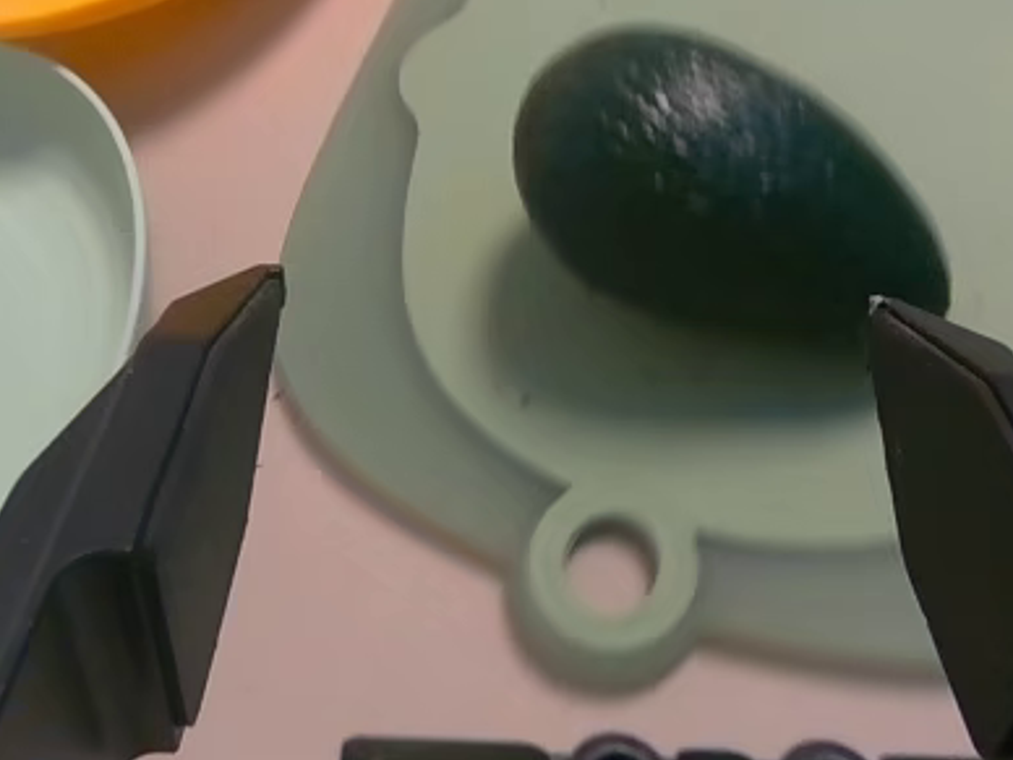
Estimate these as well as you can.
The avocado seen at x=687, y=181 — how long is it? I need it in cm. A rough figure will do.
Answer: That's around 9 cm.
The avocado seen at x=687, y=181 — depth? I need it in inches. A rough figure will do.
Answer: It's roughly 7 in from the lens.
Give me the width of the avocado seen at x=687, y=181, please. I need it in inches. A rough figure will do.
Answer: 2 in wide.
